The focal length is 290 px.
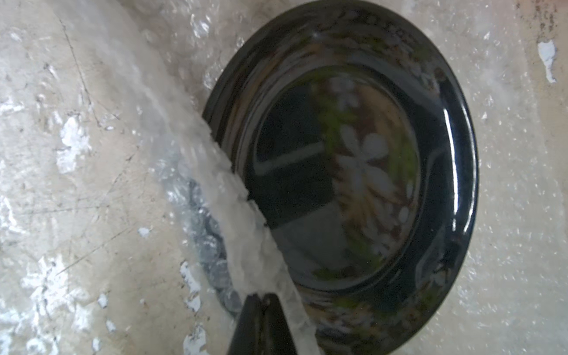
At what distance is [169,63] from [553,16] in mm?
282

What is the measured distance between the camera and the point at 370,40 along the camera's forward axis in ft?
0.46

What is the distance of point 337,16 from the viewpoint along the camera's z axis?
0.13 metres

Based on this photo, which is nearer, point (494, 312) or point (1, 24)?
point (1, 24)

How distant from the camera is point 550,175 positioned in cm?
23.3

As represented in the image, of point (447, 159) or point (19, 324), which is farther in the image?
point (447, 159)

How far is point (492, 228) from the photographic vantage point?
0.21 m

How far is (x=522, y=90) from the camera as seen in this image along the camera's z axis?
0.21 meters

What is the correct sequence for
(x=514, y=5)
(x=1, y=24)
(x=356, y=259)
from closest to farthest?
(x=1, y=24), (x=356, y=259), (x=514, y=5)

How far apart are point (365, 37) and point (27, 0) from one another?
139 mm

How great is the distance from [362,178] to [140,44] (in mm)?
118

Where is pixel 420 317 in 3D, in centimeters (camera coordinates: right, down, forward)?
(6.6, 6.3, 15.8)

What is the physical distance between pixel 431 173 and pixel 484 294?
0.09 metres

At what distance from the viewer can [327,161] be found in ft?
0.47

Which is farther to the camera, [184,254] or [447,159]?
[447,159]

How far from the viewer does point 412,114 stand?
0.524ft

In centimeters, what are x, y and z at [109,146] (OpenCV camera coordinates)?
(-6.8, -1.1, 10.7)

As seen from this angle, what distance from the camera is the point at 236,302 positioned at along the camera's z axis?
0.13 m

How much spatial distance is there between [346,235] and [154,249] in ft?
0.29

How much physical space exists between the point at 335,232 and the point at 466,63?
0.13 metres

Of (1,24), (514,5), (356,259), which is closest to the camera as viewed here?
(1,24)

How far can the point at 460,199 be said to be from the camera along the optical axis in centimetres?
16.7

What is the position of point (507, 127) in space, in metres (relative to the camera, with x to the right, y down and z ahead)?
(0.150, -0.033, 0.210)
